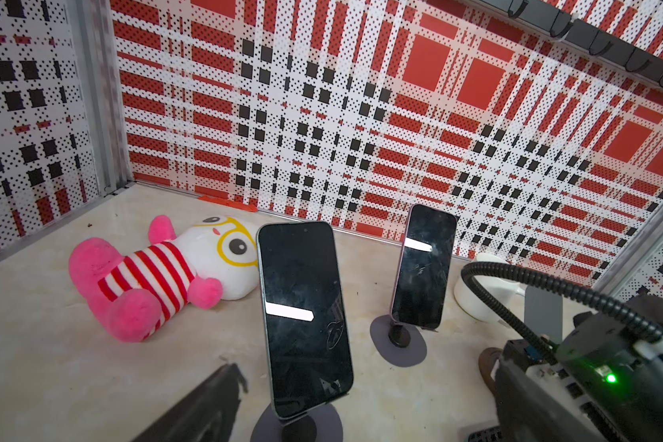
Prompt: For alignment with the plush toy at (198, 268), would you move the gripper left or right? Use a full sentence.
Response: To bring the tool in line with the plush toy at (198, 268), nudge it left.

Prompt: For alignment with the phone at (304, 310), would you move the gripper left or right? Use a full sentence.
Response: To bring the tool in line with the phone at (304, 310), nudge it left.

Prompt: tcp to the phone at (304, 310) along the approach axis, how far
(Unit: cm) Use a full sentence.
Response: Measured along the approach axis, the fingertips are short of the phone at (304, 310) by 11.7 centimeters.

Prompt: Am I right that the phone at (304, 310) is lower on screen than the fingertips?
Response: No.

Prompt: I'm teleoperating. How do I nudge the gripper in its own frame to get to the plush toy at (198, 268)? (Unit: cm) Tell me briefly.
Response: Move 19.2 centimeters left, 9.2 centimeters down and 20.0 centimeters forward.

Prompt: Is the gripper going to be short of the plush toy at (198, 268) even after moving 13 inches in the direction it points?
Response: No

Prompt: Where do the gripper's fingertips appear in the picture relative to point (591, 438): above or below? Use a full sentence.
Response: In the picture, the gripper's fingertips are above point (591, 438).

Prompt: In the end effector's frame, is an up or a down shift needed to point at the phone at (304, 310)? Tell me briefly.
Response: It's down.

